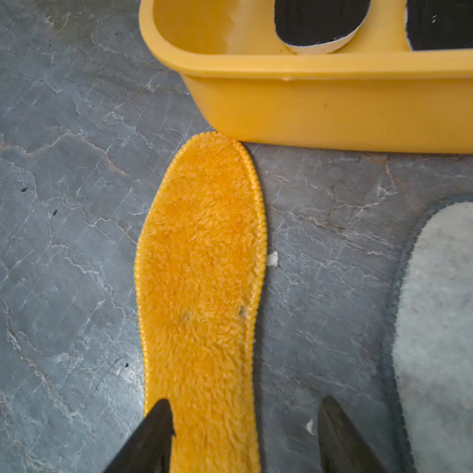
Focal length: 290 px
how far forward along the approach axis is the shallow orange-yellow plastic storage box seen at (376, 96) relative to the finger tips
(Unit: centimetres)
approx. 7.6 centimetres
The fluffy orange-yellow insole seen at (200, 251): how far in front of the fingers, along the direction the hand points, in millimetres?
approx. 91 millimetres
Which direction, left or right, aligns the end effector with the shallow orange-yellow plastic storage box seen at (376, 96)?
right
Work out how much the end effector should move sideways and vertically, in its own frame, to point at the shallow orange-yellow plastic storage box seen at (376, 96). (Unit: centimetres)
right: 5.6 centimetres and up: 8.7 centimetres
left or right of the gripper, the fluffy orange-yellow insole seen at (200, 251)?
left
